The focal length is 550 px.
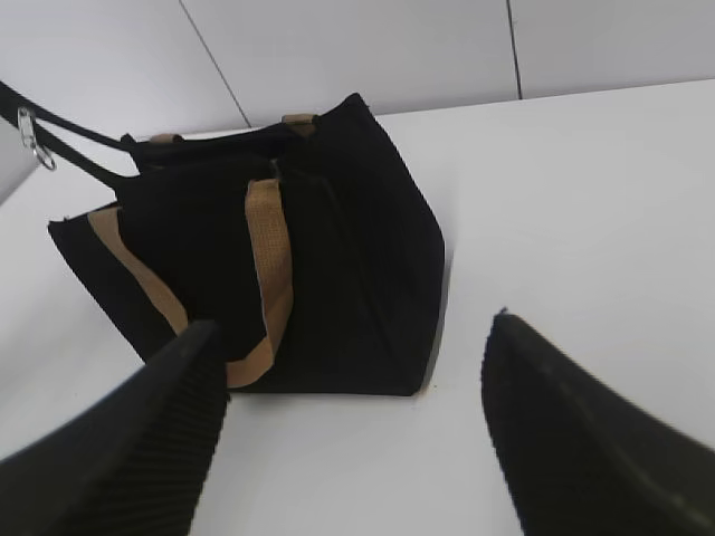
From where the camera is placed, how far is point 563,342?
0.413m

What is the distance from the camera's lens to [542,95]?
634 mm

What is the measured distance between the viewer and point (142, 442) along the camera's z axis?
7.7 centimetres

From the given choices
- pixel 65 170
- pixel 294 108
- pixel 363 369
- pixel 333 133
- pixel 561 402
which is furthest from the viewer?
pixel 65 170

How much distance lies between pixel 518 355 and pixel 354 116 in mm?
304

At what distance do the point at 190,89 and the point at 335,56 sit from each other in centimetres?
23.5

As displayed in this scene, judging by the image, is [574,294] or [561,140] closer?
[574,294]

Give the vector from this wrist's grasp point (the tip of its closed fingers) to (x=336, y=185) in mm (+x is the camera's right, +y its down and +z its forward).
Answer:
(-14, -65, 231)

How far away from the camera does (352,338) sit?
396 millimetres

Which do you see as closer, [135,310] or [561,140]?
[135,310]

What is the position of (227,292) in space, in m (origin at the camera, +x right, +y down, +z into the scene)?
(-0.095, 0.032, 0.394)

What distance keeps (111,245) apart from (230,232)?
3.60 inches

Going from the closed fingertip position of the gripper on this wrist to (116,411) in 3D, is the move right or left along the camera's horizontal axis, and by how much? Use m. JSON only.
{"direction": "left", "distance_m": 0.035}

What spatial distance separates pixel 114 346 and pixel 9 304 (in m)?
0.205

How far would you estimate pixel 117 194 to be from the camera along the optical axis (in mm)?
376

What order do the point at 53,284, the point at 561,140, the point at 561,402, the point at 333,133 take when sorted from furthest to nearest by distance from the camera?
the point at 53,284, the point at 561,140, the point at 333,133, the point at 561,402

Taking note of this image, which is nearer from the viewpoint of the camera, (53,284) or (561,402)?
(561,402)

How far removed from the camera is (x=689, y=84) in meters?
0.547

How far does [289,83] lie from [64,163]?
41.1cm

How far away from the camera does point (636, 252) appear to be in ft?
1.448

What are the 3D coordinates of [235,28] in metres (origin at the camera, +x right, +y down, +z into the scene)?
(-0.153, -0.269, 0.678)

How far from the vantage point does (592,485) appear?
7.2 cm

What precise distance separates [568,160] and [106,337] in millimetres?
502

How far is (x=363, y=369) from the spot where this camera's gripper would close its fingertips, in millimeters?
300

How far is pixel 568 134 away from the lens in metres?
0.554

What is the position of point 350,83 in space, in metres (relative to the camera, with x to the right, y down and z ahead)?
(-0.012, -0.209, 0.698)

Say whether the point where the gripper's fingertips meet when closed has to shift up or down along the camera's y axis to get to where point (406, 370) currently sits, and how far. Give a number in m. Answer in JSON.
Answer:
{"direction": "down", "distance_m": 0.066}
